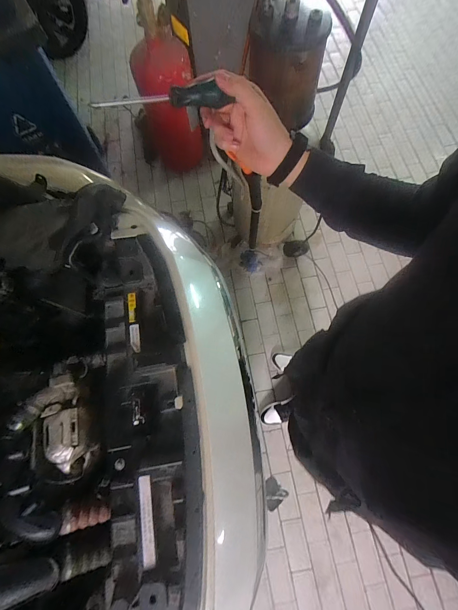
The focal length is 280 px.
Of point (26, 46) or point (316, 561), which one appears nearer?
point (26, 46)

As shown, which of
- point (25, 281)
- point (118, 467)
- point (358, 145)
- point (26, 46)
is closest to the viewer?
point (118, 467)

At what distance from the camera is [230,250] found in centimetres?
168.5

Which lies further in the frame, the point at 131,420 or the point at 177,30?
the point at 177,30

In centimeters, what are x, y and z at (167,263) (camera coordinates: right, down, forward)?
(-16.9, -11.3, 75.7)

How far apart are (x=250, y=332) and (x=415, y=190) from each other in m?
1.215

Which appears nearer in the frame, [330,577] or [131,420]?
[131,420]

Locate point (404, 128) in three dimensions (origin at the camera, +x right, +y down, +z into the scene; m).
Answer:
(1.366, -1.376, 2.140)

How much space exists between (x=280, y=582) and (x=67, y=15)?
11.477ft

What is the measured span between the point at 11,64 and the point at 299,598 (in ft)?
8.236

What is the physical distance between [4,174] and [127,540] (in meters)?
1.014

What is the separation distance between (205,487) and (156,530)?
15.7cm

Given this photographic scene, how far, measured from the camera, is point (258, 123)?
35.0cm

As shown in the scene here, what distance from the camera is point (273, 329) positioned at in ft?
5.201

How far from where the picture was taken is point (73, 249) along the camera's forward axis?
775mm

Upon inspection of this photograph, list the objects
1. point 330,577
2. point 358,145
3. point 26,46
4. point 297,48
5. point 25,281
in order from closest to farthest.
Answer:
point 25,281 < point 297,48 < point 26,46 < point 330,577 < point 358,145

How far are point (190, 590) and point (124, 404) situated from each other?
15.61 inches

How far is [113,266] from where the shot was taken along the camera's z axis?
2.618ft

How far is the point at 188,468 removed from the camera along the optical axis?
0.610 metres

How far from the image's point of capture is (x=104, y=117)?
1917 mm

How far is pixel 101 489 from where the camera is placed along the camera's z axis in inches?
28.68

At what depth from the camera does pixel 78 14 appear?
188.3cm

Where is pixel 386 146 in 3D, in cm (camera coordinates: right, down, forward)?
(119.8, -120.5, 209.1)
